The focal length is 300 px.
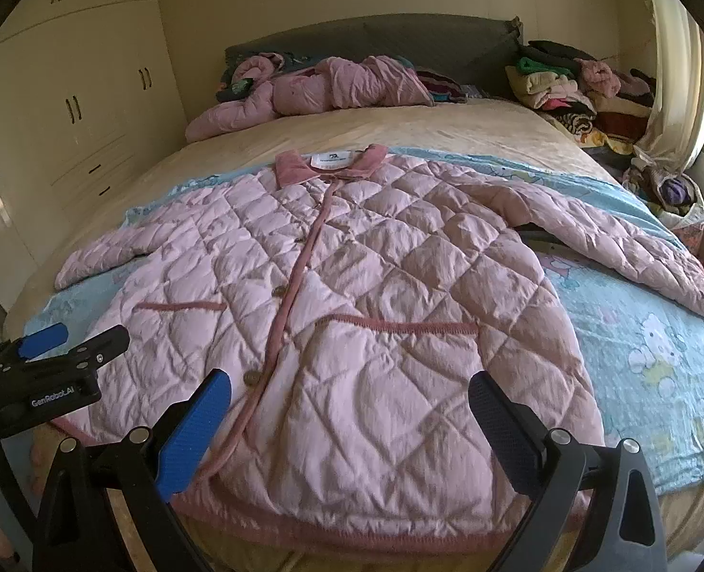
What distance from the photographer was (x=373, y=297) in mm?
279

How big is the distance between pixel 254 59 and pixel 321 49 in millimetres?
526

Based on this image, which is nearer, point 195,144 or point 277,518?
point 277,518

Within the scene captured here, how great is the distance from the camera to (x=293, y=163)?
541mm

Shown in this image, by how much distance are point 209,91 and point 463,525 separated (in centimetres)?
296.1

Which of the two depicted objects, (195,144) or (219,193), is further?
(195,144)

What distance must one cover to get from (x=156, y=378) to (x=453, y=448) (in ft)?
0.824

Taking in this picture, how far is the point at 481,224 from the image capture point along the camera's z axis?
0.329 metres

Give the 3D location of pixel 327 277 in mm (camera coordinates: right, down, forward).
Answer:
(-26, -9, 305)

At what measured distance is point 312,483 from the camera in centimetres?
14.9

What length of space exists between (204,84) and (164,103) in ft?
1.355

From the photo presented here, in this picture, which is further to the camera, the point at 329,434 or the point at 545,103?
the point at 545,103

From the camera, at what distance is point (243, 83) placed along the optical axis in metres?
1.273

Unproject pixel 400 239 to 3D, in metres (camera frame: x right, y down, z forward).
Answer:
(0.056, -0.053, 0.333)

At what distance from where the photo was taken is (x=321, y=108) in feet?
4.158

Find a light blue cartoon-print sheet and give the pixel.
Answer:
[649,342]

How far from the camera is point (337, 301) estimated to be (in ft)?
0.909

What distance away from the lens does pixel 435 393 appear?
193 mm
